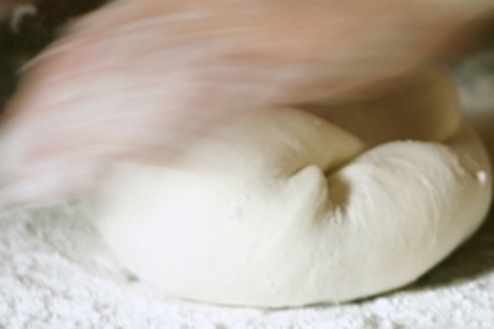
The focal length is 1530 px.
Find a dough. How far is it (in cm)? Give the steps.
Location: (304, 202)
Endpoints: (105, 240), (487, 161)
Size in the image = √((487 − 105)² + (240 − 161)²) = 390 px
Actual size ≈ 14.5 cm
Depth = focal length × actual size ÷ size in the image = 1530 × 14.5 ÷ 390 = 56.9 cm
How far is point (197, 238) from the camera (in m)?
0.56
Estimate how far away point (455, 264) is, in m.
0.61
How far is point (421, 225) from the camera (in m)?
0.58
